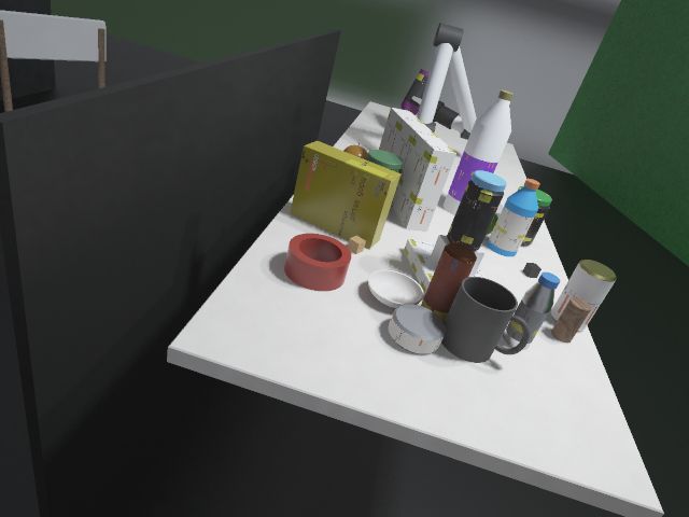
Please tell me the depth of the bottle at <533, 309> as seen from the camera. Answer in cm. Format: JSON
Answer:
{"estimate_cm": 76.4}
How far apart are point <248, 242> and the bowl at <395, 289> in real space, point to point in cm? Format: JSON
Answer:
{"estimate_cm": 87.1}
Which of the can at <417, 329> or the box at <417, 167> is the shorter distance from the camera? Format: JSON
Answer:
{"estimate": "can"}
